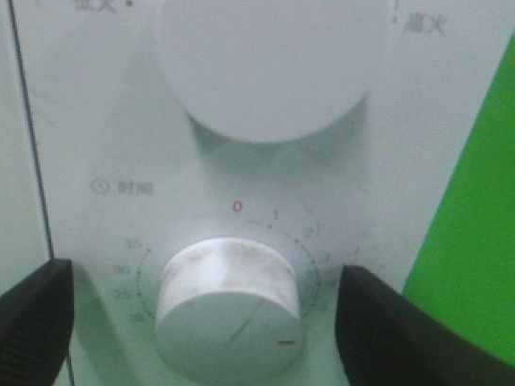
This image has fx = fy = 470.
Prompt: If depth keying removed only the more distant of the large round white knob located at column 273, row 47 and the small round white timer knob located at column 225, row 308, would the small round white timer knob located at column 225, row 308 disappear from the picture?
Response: yes

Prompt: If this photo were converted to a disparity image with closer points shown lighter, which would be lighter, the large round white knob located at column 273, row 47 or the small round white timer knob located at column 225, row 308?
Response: the large round white knob

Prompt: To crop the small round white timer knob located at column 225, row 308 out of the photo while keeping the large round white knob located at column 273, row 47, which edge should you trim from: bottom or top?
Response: bottom

